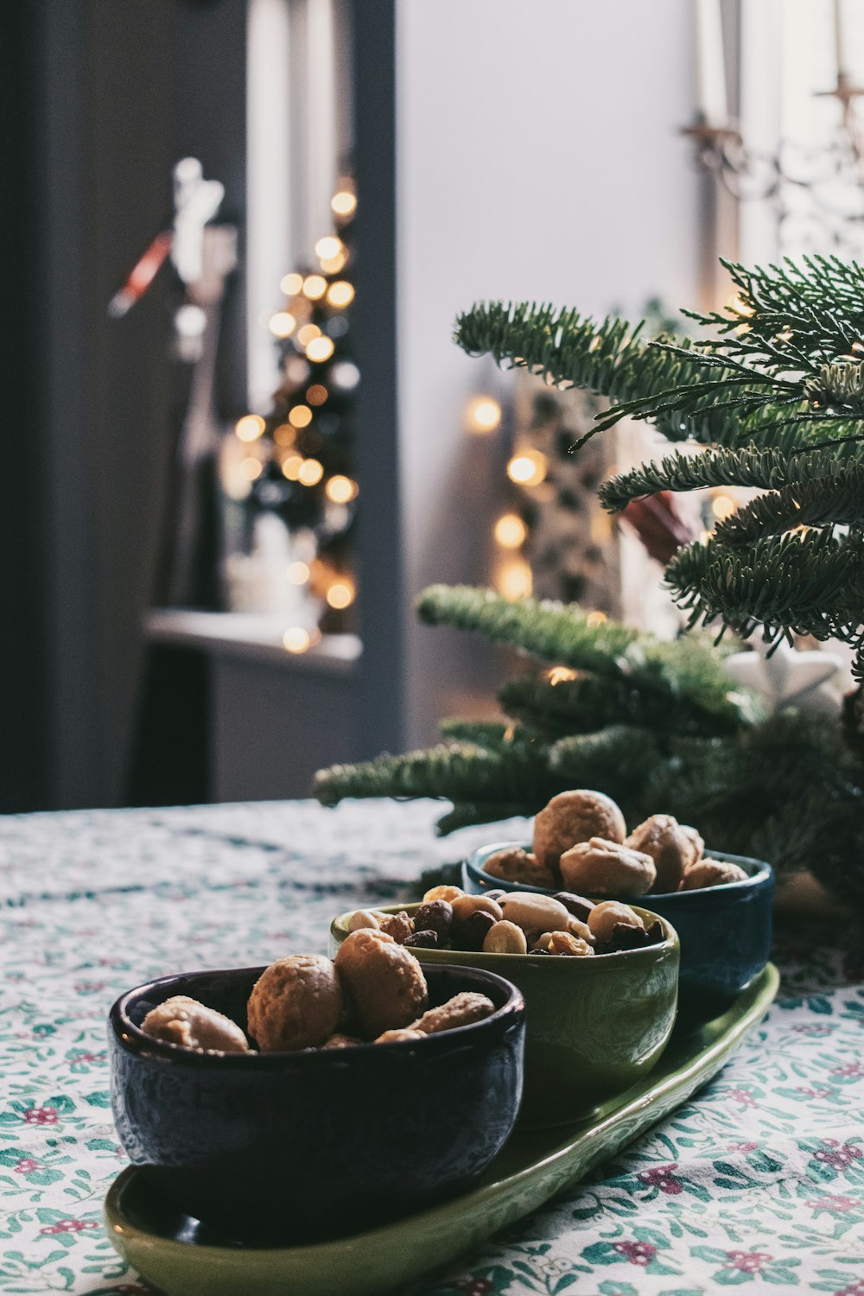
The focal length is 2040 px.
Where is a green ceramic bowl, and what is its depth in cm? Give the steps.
Position in the image: (579, 1019)
Endpoints: (331, 938), (664, 1045)
Size in pixels = √((664 - 331)² + (1045 - 938)²) = 350 px
True size ≈ 10.3 cm
Distance = focal length · true size / size in pixels = 2040 · 10.3 / 350 = 60.0 cm
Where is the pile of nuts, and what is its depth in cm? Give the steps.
Position in the image: (323, 1005)
Endpoints: (142, 1028), (483, 994)
Size in pixels = √((483 - 142)² + (1028 - 994)²) = 343 px
True size ≈ 9.1 cm
Distance = focal length · true size / size in pixels = 2040 · 9.1 / 343 = 54.1 cm
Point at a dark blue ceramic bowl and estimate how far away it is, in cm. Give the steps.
Position in the image: (315, 1114)
Endpoints: (117, 1122), (517, 1103)
Size in pixels = √((517 - 117)² + (1122 - 1103)²) = 400 px
True size ≈ 10.2 cm
Distance = focal length · true size / size in pixels = 2040 · 10.2 / 400 = 52.0 cm
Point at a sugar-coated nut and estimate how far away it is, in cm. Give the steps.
Position in the image: (193, 1026)
Endpoints: (148, 1013), (248, 1042)
Size in pixels = √((248 - 148)² + (1042 - 1013)²) = 104 px
True size ≈ 2.7 cm
Distance = focal length · true size / size in pixels = 2040 · 2.7 / 104 = 53.0 cm
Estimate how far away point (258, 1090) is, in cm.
50.7
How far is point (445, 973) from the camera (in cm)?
56.6
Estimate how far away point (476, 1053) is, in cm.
52.3
